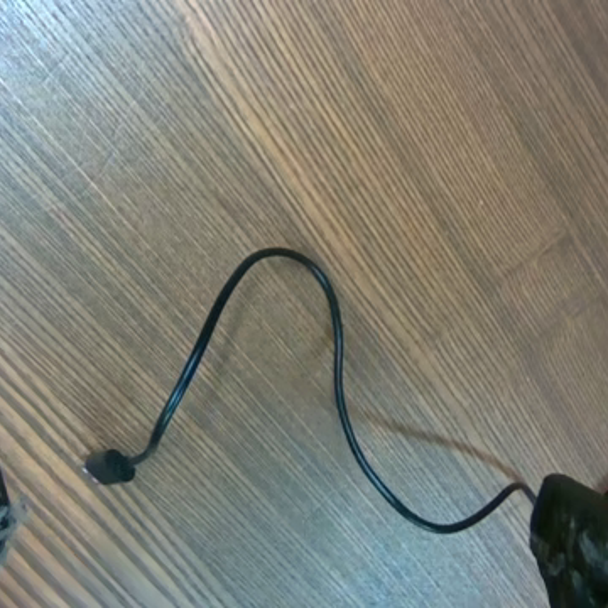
What is the depth gap between the gripper fingertips and the small plug at (110, 466), along the approach direction only? Reply in plain English.
About 10.1 cm, forward only.
Sideways, where's the small plug at (110, 466) compared to the fingertips? Reply in plain English.
Maybe 6.8 cm to the left.
